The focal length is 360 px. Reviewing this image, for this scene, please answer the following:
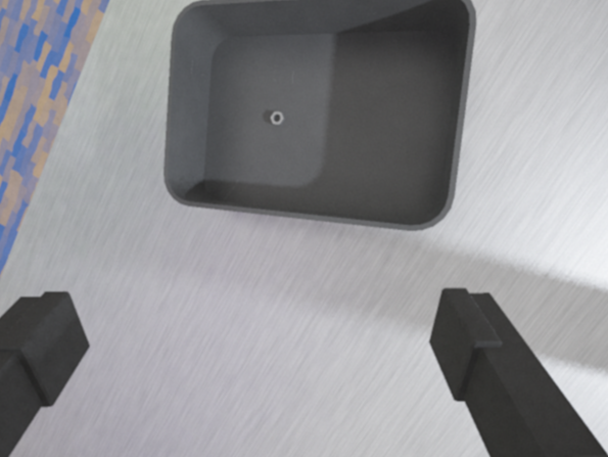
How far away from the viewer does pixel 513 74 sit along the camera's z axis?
0.252 meters

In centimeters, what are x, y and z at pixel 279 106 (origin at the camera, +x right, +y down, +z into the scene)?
(-2.0, -10.0, 29.4)

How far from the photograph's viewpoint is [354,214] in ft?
0.935

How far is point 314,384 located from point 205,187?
193mm

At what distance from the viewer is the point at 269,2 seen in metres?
0.240

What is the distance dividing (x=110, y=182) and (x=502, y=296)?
353mm

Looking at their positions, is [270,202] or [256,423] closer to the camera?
[270,202]

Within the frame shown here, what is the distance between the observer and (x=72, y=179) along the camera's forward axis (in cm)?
35.9

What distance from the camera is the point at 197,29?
274mm

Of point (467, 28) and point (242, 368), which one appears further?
point (242, 368)

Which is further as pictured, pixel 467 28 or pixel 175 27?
pixel 175 27

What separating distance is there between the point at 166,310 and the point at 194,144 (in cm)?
15.8

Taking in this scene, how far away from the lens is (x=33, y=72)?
1.484 meters

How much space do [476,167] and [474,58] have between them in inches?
3.02

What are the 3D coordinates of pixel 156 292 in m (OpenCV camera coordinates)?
(-0.140, 0.061, 0.342)

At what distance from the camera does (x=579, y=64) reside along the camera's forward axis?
0.242 metres

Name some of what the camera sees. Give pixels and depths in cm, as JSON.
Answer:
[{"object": "bin", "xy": [332, 99], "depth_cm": 28.3}, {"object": "nut", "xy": [274, 119], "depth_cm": 29.3}]

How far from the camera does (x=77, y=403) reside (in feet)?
1.241
